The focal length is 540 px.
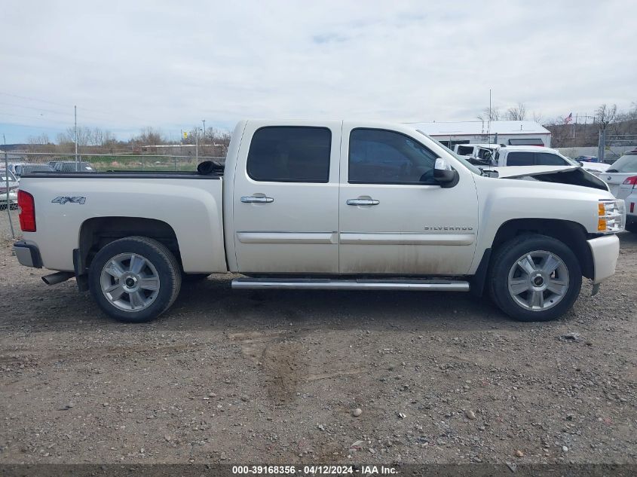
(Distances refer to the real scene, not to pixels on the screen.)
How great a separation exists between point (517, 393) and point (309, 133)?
9.72 feet

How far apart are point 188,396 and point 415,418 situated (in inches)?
62.0

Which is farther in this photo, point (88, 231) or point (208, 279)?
point (208, 279)

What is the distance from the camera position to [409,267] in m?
5.20

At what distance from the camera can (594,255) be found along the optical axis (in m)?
5.16

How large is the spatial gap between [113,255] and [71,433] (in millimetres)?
2182

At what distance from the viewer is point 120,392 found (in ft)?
12.8

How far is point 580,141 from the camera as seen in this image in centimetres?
4944

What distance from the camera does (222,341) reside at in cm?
484

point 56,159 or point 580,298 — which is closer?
point 580,298

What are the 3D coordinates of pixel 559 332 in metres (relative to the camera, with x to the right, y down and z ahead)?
(2.19, 0.86, 4.95)

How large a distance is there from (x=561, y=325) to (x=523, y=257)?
0.73 m

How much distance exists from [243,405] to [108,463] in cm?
94

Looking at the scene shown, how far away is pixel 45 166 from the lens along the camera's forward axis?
14.0 meters

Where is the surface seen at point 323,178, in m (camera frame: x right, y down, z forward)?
(0.05, -0.56, 5.14)

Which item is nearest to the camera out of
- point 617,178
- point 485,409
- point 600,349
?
point 485,409

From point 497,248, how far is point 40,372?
4188 millimetres

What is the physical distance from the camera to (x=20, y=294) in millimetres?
6457

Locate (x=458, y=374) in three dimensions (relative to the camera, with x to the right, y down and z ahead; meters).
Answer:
(1.06, 1.03, 4.11)

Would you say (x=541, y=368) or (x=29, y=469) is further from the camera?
(x=541, y=368)

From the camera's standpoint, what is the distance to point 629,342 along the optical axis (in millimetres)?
4699

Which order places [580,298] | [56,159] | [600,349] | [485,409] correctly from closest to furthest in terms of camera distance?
[485,409]
[600,349]
[580,298]
[56,159]

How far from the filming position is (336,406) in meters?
3.67
